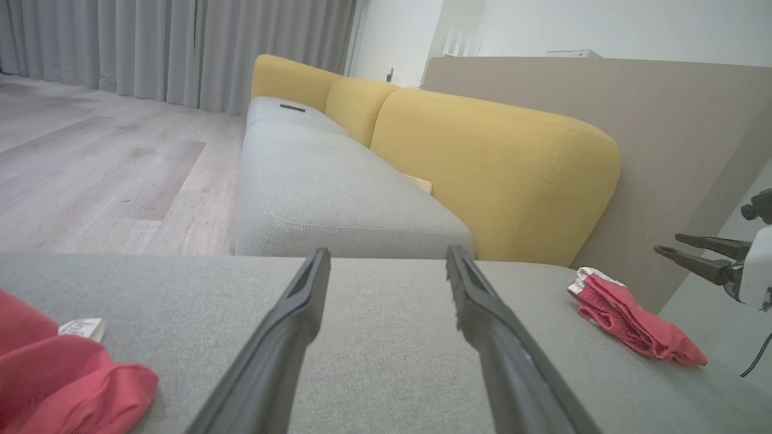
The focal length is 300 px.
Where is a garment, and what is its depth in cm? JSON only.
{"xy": [610, 308], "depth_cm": 40.7}
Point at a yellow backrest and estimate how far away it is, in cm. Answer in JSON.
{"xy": [521, 166], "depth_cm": 74.1}
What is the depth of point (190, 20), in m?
2.687
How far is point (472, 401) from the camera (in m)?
0.243
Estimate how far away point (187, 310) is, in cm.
25.9
